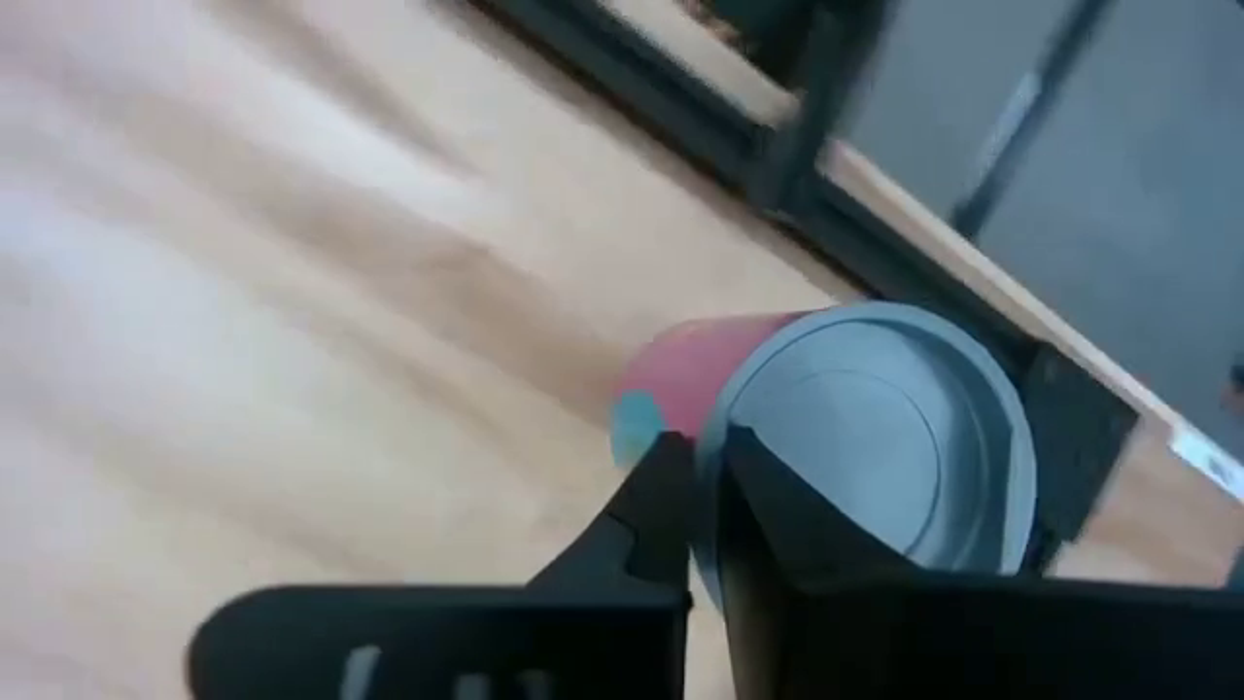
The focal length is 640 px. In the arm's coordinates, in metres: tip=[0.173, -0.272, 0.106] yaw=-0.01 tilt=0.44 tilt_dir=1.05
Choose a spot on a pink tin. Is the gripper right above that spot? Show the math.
Pink tin: pixel (854, 448)
Going straight down, the gripper lands at: (588, 414)
Gap right in the image ≈ 0.033 m
Gap up in the image ≈ 0.001 m
Image right, in the arm's axes = (cos(yaw), sin(yaw)) = (cos(-0.01), sin(-0.01)) = (1.000, -0.010)
Image up, in the arm's axes = (-sin(yaw), cos(yaw)) = (0.010, 1.000)
Move = gap right × image right + gap up × image up = 0.033 × (1.000, -0.010) + 0.001 × (0.010, 1.000) = (0.033, 0.001) m
Target = tip + move = (0.173, -0.272) + (0.033, 0.001) = (0.206, -0.271) m
Length of the move = √(0.033² + 0.001²) = 0.033 m
Lined up (within 0.02 m)? 0.033 ≥ 0.02, so no
